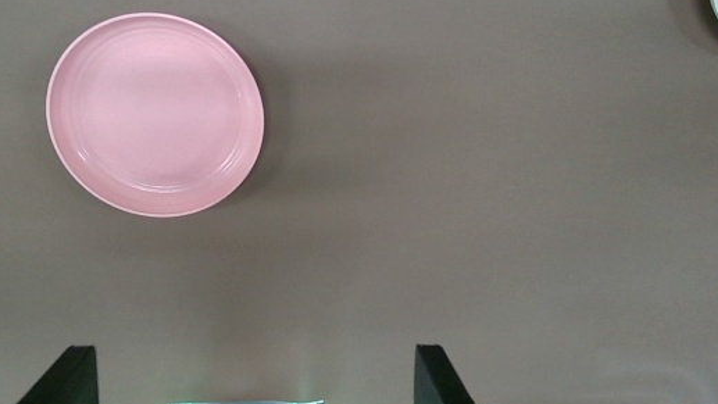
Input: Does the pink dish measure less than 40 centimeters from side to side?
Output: Yes.
